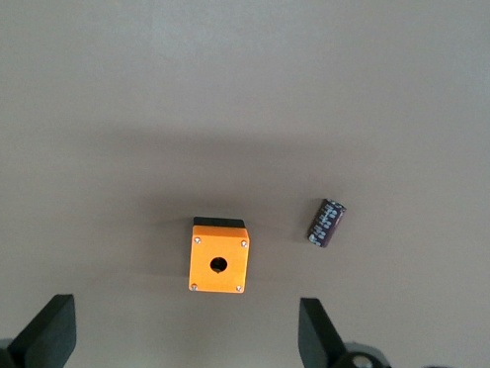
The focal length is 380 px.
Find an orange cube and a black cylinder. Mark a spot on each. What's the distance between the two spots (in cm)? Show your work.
Orange cube: pixel (220, 261), depth ≈ 50.8 cm
Black cylinder: pixel (326, 223), depth ≈ 52.0 cm
Gap across the image ≈ 15.2 cm
Depth gap = 52.0 − 50.8 = 1.2 cm
Distance = √(gap across the image² + depth gap²) = √(15.2² + 1.2²) = 15.2 cm
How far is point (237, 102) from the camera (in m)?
0.494
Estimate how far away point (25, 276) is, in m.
0.546
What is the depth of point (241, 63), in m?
0.482
